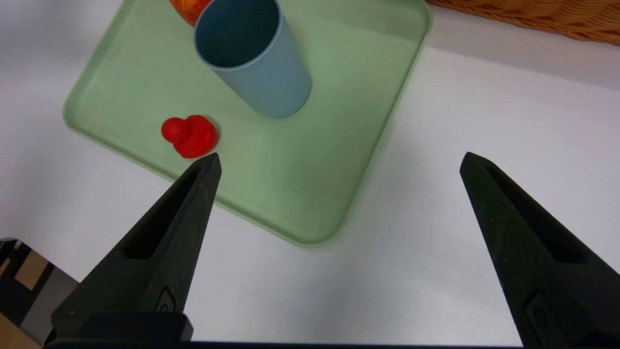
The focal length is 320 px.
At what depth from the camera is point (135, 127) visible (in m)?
0.37

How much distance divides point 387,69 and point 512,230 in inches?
10.13

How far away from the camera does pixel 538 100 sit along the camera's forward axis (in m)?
0.27

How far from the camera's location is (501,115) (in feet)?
0.90

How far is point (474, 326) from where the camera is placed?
242 millimetres

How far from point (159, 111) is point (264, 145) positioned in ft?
0.47

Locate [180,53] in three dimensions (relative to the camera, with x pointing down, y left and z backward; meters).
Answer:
(-0.146, 0.156, -0.380)

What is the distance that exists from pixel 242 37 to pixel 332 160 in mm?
137

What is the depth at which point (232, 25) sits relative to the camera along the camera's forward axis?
0.27m

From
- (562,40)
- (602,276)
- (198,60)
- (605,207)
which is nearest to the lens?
(602,276)

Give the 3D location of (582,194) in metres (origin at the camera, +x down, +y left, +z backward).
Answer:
(0.016, -0.217, -0.246)

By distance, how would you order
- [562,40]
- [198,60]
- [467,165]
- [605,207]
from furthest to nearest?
[198,60] → [562,40] → [605,207] → [467,165]

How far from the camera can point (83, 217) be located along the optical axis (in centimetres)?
35.8

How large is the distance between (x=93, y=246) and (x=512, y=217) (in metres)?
0.40

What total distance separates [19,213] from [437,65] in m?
0.51

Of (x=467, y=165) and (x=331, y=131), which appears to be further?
(x=331, y=131)

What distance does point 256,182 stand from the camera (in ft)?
1.03

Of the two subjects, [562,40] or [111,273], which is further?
[562,40]

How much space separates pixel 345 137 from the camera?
30.4 centimetres

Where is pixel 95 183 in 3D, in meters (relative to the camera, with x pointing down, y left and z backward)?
(0.011, 0.250, -0.366)

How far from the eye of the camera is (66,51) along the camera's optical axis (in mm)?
434

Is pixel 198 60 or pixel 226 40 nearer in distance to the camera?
pixel 226 40

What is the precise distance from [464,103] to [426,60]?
57mm
